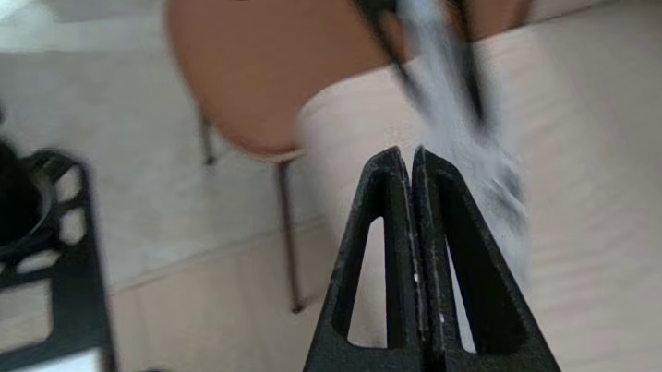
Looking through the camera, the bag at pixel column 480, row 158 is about 7 inches away.
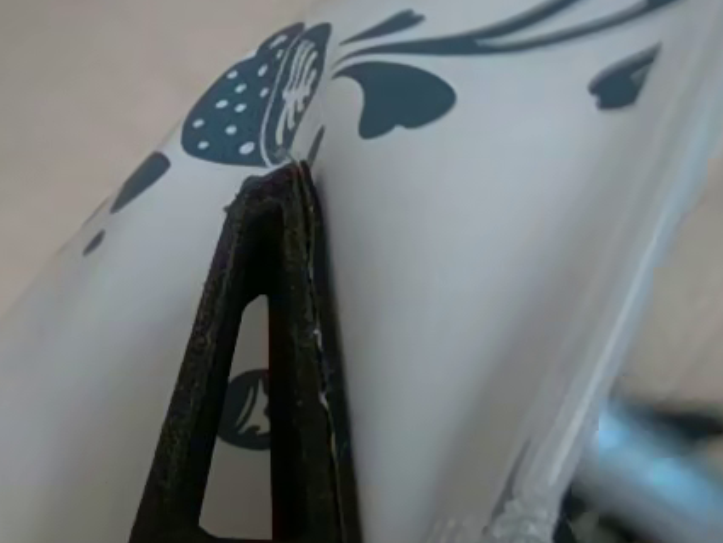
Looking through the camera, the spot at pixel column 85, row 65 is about 12 inches away.
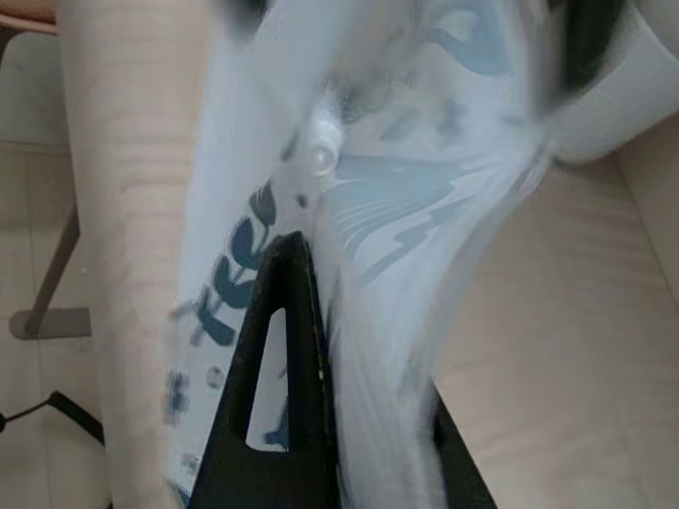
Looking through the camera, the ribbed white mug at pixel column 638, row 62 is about 14 inches away.
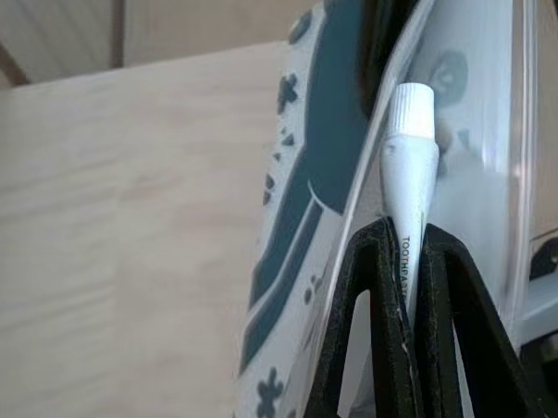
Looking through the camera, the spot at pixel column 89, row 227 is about 13 inches away.
